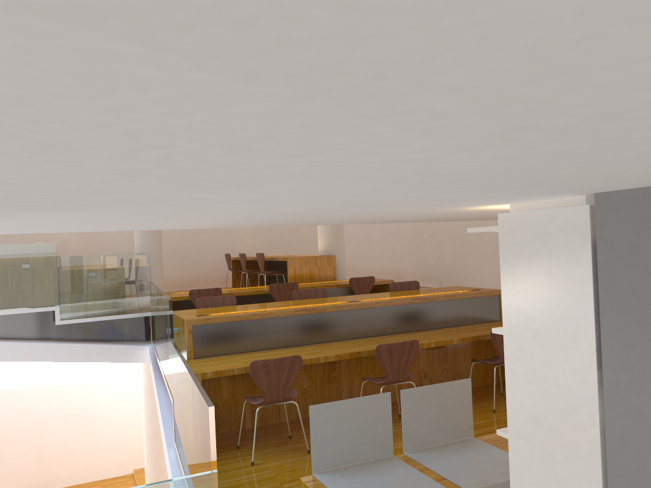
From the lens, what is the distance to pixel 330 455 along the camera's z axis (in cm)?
278

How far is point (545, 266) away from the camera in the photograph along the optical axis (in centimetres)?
161

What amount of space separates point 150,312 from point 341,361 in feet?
11.2

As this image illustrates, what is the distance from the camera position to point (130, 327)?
741 cm

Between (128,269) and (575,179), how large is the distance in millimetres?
6825

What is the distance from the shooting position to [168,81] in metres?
0.34

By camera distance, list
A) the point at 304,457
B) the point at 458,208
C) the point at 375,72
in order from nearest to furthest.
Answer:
the point at 375,72 → the point at 458,208 → the point at 304,457

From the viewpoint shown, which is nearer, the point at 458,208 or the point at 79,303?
the point at 458,208

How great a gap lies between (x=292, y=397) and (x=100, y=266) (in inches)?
161

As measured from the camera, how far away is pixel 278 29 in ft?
0.87

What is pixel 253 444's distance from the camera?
3786mm

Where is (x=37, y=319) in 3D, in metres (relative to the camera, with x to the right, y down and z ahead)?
(-3.51, 0.93, 6.89)

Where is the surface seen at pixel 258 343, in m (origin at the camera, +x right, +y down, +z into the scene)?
(-0.55, 0.82, 4.64)

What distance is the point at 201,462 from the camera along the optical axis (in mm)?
2776

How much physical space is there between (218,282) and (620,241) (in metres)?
10.4

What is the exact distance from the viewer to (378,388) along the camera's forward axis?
5.04 metres

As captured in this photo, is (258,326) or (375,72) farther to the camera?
(258,326)

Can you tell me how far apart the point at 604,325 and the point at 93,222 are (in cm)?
147

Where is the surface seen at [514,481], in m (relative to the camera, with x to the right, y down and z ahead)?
(0.59, 0.74, 1.76)

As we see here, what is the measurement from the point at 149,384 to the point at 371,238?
4851 mm

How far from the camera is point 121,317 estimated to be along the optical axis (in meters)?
7.13

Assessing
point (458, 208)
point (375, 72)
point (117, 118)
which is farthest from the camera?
point (458, 208)

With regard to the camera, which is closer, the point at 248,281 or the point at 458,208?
the point at 458,208
